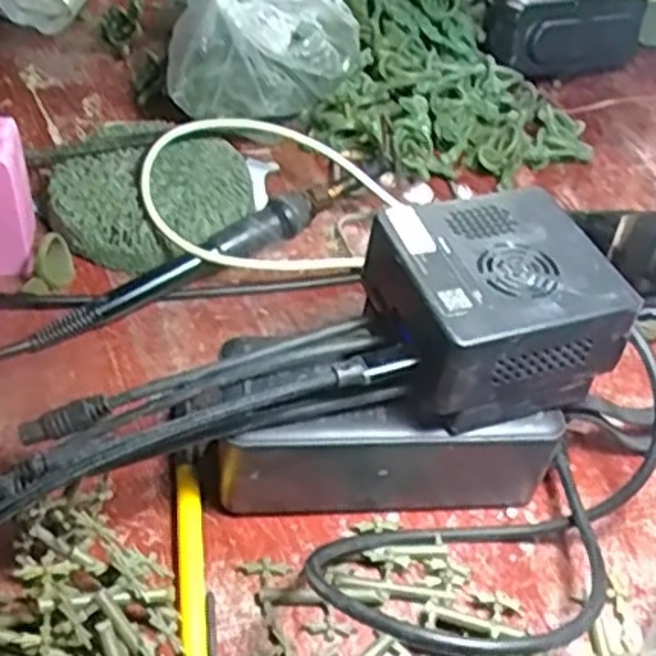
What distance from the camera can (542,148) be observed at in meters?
0.522

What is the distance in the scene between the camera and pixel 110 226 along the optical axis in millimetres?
435

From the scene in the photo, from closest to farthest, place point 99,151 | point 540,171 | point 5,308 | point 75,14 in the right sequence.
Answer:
point 5,308 → point 99,151 → point 540,171 → point 75,14

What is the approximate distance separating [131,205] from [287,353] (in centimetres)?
16.1

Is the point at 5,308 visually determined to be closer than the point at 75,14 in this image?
Yes

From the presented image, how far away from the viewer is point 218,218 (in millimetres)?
447

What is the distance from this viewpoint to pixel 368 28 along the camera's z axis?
0.555m

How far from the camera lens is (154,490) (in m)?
0.347

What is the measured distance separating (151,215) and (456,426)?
20.7 cm

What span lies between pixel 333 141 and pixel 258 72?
64 mm

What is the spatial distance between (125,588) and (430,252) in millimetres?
159

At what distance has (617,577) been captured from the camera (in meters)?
0.338

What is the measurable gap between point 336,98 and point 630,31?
0.235 meters

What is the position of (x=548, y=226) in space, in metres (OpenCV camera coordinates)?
(0.085, -0.039, 0.330)

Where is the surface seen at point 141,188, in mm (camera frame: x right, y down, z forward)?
(-98, -73, 447)

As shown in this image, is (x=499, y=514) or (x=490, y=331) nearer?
(x=490, y=331)

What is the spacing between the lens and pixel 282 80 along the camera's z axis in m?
0.501

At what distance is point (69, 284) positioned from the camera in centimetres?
43.0

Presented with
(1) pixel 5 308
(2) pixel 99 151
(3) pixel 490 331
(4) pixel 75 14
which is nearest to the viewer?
(3) pixel 490 331

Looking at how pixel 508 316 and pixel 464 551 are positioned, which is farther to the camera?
pixel 464 551

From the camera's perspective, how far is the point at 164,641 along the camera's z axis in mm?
293

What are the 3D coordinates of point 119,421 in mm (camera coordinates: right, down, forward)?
(-78, 35, 319)

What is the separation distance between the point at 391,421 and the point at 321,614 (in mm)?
76
